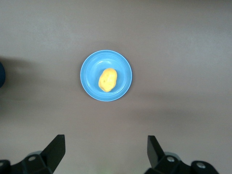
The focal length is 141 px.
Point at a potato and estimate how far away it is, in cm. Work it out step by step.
Position in the image: (107, 79)
Edges: (105, 91), (110, 68)
Span in pixels = √((110 - 105)² + (91 - 68)²) = 24 px
Physical span ≈ 8.9 cm
Distance from the camera = focal length · physical span / span in pixels = 141 · 8.9 / 24 = 52.3 cm
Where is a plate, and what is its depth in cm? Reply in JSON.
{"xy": [89, 74], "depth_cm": 55.2}
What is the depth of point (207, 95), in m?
0.593
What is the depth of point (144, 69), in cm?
56.4
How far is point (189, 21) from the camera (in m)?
0.531
